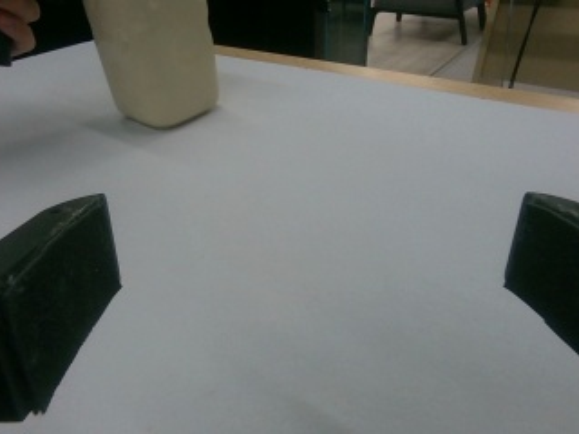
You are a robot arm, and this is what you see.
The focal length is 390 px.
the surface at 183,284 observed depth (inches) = 8
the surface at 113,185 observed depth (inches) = 11
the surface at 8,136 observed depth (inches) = 14
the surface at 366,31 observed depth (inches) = 82
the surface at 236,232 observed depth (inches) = 9
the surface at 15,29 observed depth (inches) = 12
